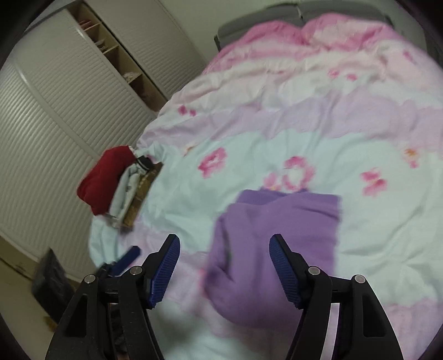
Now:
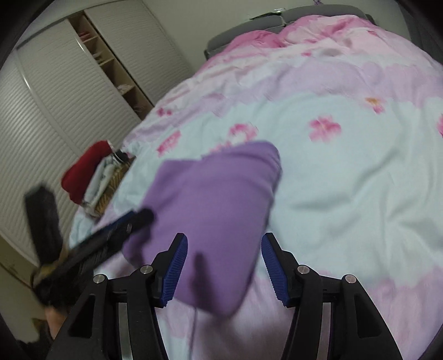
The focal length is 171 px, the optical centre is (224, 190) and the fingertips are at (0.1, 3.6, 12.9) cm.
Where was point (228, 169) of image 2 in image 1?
[302, 218]
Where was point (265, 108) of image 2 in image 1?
[322, 143]
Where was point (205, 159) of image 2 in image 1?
[274, 197]
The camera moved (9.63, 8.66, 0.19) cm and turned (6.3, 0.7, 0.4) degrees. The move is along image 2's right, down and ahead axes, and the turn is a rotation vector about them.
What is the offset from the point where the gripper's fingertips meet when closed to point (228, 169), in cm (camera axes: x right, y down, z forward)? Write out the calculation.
Match in image 1: (302, 218)
Lens distortion: too large to triangulate
Estimated depth ~ 20.1 cm
Right of the camera = (x - centre x) * depth / focal length = (228 - 224) * 20.1 / 171 = 0.5 cm
Down from the camera = (y - centre y) * depth / focal length = (169 - 190) * 20.1 / 171 = -2.5 cm
Offset = (right, down, depth) - fingertips = (0.5, -2.5, 20.1) - (0.1, 3.6, 12.9) = (0.4, -6.1, 7.2) cm
Between the fingers? no
